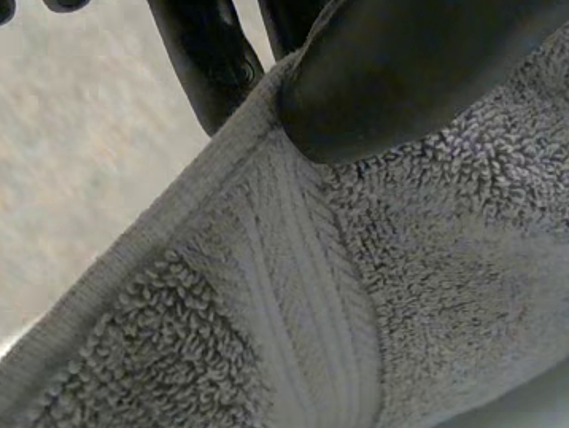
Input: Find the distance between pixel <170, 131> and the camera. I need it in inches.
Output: 29.6
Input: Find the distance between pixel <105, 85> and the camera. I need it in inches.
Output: 27.9
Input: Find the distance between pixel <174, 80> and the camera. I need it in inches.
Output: 29.2
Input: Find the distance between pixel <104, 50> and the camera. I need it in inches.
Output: 27.6
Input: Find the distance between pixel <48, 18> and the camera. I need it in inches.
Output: 26.3
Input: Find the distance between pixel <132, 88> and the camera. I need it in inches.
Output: 28.4
